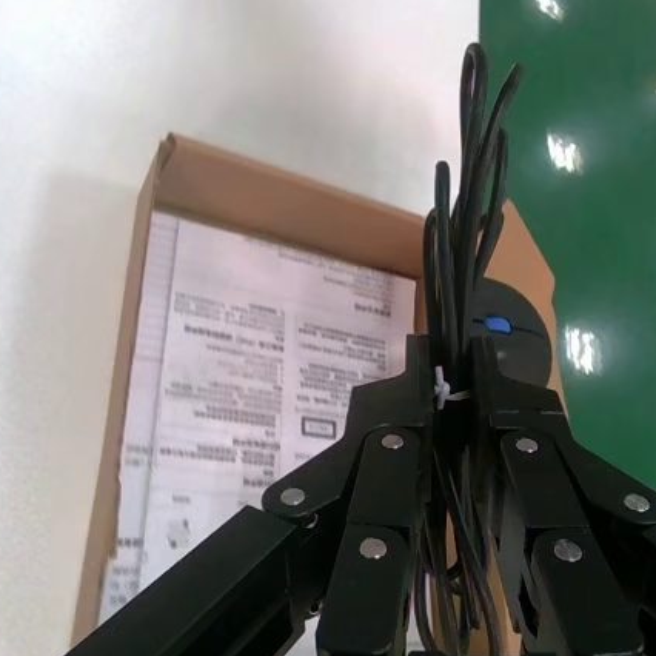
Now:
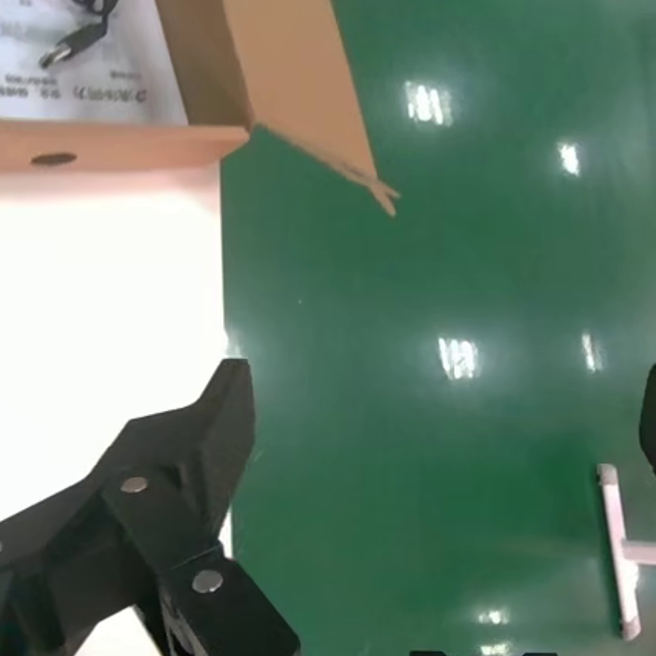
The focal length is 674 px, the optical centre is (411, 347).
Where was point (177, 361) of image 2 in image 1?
out of view
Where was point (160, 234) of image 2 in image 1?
out of view
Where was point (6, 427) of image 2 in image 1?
out of view
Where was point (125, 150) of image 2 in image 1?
out of view
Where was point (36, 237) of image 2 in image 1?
out of view
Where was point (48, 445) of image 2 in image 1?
out of view
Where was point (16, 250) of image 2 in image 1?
out of view
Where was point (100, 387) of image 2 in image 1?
out of view
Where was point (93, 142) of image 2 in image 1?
out of view
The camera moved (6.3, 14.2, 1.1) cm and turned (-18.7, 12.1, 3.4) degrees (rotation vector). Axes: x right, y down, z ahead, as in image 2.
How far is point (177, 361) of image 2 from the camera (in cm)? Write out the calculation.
In image 1: out of view, so can't triangulate
Depth ≈ 32.5 cm
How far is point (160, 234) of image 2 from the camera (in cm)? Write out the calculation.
In image 1: out of view, so can't triangulate
Depth ≈ 32.7 cm
